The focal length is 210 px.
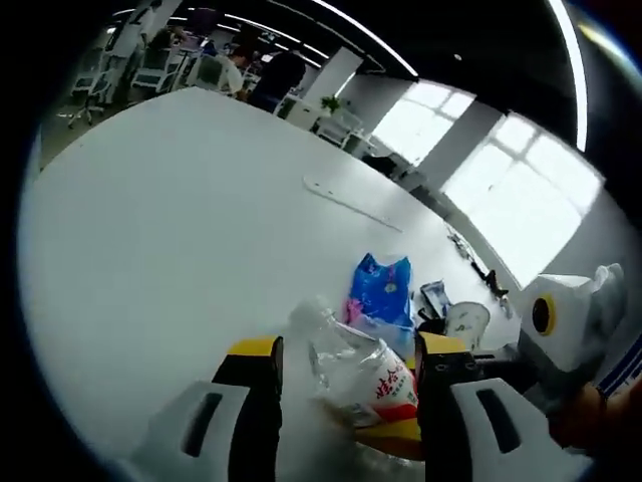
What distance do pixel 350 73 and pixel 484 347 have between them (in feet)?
19.539

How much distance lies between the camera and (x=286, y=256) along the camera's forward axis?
0.731ft

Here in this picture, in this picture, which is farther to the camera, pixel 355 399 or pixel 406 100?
pixel 406 100

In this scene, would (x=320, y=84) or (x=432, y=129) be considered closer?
(x=432, y=129)

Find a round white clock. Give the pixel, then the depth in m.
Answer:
(463, 323), 0.232 m

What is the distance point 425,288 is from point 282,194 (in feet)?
0.942

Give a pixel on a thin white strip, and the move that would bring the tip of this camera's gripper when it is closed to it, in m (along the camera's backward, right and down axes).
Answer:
(351,201), offset (-0.352, 0.023, -0.156)

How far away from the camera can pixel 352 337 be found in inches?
5.75

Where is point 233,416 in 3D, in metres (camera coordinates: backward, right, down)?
(-0.045, -0.035, 0.054)

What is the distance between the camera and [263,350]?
87mm

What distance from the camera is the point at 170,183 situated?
6.94 inches

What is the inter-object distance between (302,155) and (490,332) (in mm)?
727

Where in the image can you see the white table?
[150,231]

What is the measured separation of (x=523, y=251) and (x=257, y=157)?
2.519 meters

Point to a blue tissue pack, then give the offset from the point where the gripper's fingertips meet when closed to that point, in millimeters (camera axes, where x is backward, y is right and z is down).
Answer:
(381, 291), offset (-137, 52, 4)

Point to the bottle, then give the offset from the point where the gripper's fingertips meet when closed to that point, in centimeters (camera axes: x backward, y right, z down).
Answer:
[363,370], offset (0.7, 1.6, 2.6)

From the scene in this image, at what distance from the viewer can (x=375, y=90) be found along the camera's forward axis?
425.3 centimetres

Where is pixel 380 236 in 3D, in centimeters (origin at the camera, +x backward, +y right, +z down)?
(-42.9, 7.8, -2.3)

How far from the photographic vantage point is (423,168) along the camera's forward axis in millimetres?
2957

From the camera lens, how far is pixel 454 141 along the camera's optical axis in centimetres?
256.4

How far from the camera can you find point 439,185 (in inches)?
105.88

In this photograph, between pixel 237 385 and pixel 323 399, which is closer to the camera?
pixel 237 385
